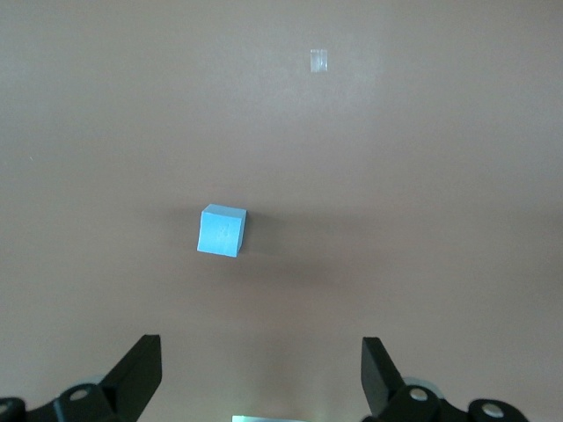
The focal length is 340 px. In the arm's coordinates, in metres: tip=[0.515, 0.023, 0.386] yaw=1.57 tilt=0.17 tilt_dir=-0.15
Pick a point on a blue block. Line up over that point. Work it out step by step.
Blue block: at (222, 229)
Going straight down, the gripper lands at: (283, 191)
Offset right in the picture ≈ -0.089 m
Offset up in the picture ≈ -0.042 m
Picture right, in the arm's axes = (cos(yaw), sin(yaw)) = (cos(1.57), sin(1.57)) = (0.001, 1.000)
Picture up, in the arm's axes = (-sin(yaw), cos(yaw)) = (-1.000, 0.001)
Move = offset right × picture right + offset up × picture up = -0.089 × (0.001, 1.000) + (-0.042) × (-1.000, 0.001) = (0.042, -0.089) m
New position = tip + move = (0.515, 0.023) + (0.042, -0.089) = (0.557, -0.066) m
Length of the move = √(0.042² + (-0.089)²) = 0.098 m
Lined up to begin with (within 0.02 m)? 0.098 ≥ 0.02, so no
